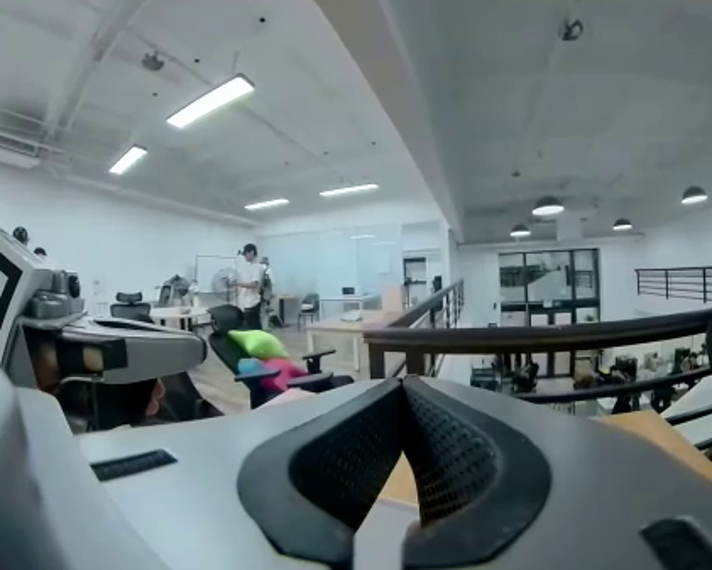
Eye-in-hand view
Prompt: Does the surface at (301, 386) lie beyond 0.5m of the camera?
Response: yes

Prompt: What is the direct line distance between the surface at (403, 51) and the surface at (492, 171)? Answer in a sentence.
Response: The distance from the surface at (403, 51) to the surface at (492, 171) is 4.95m.

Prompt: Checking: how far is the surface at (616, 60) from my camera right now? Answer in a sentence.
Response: The picture puts the surface at (616, 60) at a depth of 1.27m.

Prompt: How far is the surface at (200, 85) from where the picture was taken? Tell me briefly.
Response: The surface at (200, 85) lies at roughly 2.65m from the camera.

